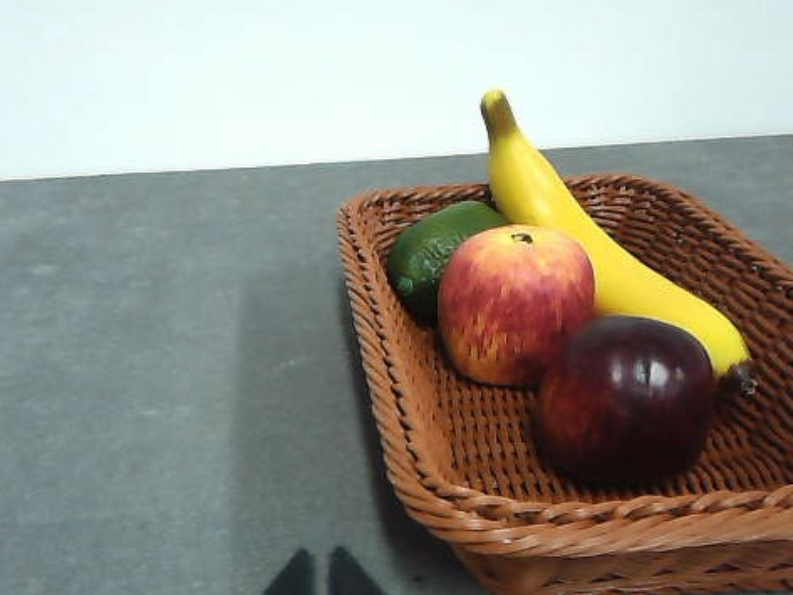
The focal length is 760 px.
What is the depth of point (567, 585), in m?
0.247
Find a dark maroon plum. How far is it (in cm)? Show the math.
Pixel: (629, 391)
Endpoints: (626, 315), (626, 483)
Apparent size = 483 - 315 = 168 px
Real size: about 6.2 cm
Distance = focal length * real size / apparent size = 760 * 6.2 / 168 = 28.0 cm
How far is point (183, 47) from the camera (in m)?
0.639
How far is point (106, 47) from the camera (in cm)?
63.3
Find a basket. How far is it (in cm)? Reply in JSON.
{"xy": [751, 520], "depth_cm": 20.7}
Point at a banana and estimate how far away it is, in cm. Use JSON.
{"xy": [532, 195], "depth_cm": 40.0}
